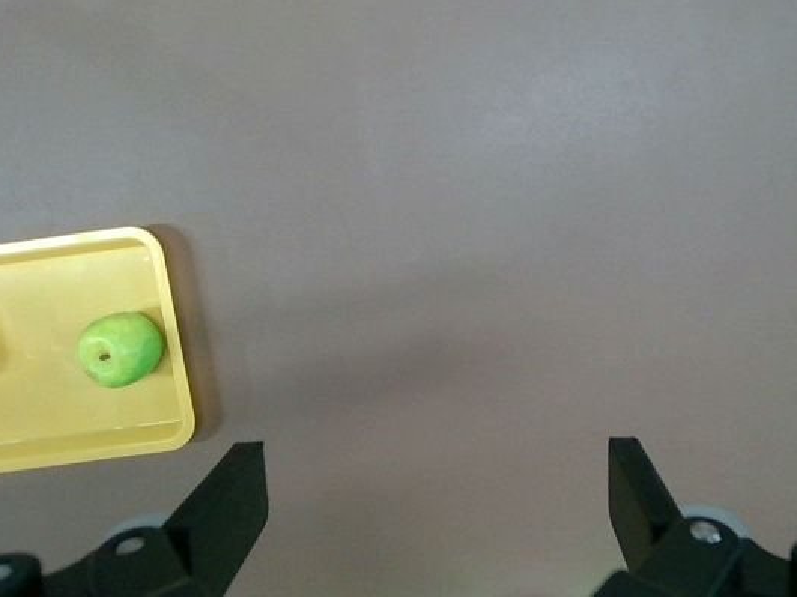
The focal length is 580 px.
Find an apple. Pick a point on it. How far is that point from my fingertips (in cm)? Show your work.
Where the fingertips would meet: pixel (437, 450), depth ≈ 16.4 cm
Apple: pixel (122, 345), depth ≈ 61.6 cm
Ahead = object depth - fingertip depth = 61.6 - 16.4 = 45.2 cm
Right of the fingertips ≈ -36.6 cm
Down from the fingertips ≈ 5.4 cm
Distance = √(ahead² + right² + down²) = √(45.2² + (-36.6)² + 5.4²) = 58.4 cm
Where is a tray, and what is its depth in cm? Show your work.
Pixel: (56, 284)
Opposite edges: (65, 236), (95, 460)
Size in the image = √((95 - 65)² + (460 - 236)²) = 226 px
True size ≈ 26.2 cm
Distance from the camera = focal length · true size / size in the image = 580 · 26.2 / 226 = 67.2 cm
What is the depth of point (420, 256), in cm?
66.8
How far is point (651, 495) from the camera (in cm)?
11.9
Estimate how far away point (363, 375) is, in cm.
68.4
